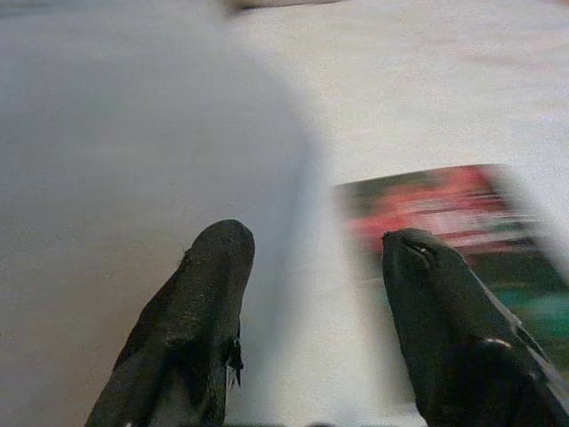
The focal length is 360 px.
The distance from the camera to the spot at pixel [447, 181] is 30.5 cm.
The picture puts the spot at pixel [346, 384] at a depth of 19.8 cm.
Comparing the spot at pixel [545, 264] with the spot at pixel [367, 99], the nearer to the camera is the spot at pixel [545, 264].
The segment joining the spot at pixel [346, 384] and the spot at pixel [412, 84] has a length of 40.0 cm.
The distance from the camera to the spot at pixel [220, 352] is 6.8 cm.
In camera coordinates, the spot at pixel [412, 84] has a depth of 46.8 cm.
The spot at pixel [217, 377] has a depth from the camera of 6.9 cm.
